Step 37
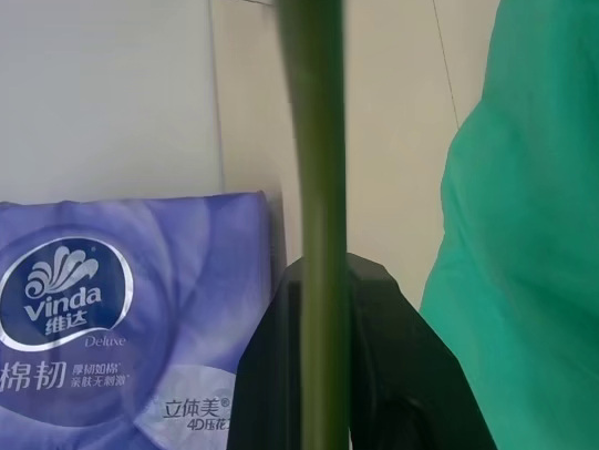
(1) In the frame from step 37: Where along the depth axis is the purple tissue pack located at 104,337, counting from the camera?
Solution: 36.1 centimeters.
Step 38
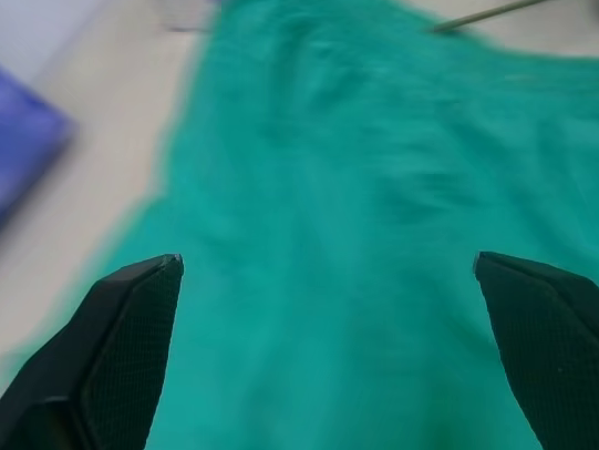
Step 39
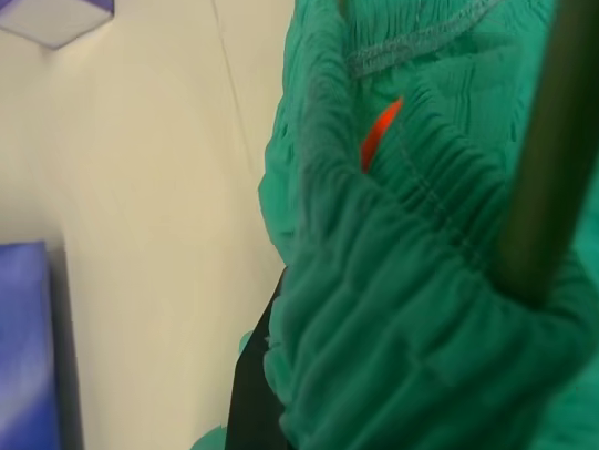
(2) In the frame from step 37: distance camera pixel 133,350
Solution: 35.9 centimeters.
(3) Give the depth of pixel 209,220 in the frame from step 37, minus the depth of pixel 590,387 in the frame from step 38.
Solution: 31.0 centimeters.
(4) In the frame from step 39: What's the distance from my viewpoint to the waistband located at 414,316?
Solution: 7.0 centimeters.
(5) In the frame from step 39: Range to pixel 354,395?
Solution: 6.3 centimeters.
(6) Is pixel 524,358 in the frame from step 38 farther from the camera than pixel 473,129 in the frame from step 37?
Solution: No.
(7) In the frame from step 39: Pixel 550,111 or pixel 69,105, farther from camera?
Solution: Pixel 69,105.
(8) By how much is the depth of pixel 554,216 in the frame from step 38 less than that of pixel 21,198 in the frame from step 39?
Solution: 21.8 centimeters.
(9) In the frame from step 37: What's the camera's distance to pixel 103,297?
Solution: 36.6 centimeters.
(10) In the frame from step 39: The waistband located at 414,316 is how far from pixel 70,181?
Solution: 38.1 centimeters.
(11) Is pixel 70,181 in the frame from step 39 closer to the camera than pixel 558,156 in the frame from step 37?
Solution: No.
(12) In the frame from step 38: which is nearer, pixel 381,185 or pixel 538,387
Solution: Pixel 538,387.
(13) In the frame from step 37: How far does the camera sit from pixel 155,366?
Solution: 35.7 centimeters.
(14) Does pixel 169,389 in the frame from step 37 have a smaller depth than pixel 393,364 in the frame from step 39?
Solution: No.
